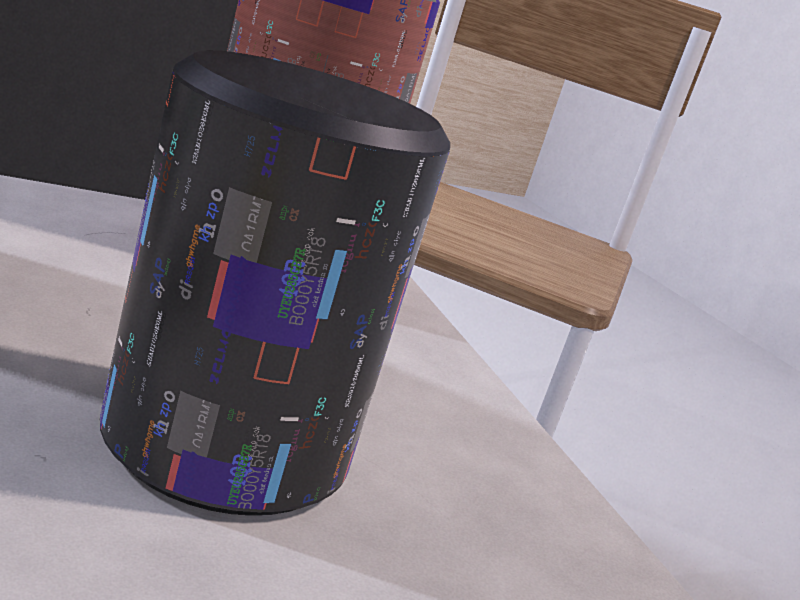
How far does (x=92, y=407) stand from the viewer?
0.940 feet

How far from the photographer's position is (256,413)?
0.242 m

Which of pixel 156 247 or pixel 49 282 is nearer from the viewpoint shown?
pixel 156 247

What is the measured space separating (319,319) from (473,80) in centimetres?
362.3

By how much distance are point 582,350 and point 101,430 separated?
101.8 cm

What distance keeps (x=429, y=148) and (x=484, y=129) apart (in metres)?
3.699

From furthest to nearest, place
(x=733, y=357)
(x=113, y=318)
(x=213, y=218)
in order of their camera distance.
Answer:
(x=733, y=357) → (x=113, y=318) → (x=213, y=218)

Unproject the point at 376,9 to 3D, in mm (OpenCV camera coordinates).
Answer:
(-9, -115, 381)

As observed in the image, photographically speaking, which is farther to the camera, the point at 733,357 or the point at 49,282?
the point at 733,357

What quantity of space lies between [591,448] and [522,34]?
0.854 metres

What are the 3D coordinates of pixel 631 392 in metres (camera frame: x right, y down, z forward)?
(0.555, 0.222, 2.309)

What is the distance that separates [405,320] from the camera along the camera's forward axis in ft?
1.411

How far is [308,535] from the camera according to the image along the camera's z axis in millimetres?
258

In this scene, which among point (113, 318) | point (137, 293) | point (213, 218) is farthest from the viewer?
point (113, 318)

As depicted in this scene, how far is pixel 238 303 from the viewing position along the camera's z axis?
232 mm

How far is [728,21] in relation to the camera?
3.227 meters

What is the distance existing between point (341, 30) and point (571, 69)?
121.4cm

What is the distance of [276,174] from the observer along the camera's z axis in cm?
22.1

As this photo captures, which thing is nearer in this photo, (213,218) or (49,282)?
(213,218)

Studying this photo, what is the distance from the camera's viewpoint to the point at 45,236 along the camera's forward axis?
1.308 feet

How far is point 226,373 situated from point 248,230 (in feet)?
0.122

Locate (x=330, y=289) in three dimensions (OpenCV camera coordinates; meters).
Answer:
(-0.017, -0.003, 0.234)

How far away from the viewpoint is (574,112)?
12.680 feet
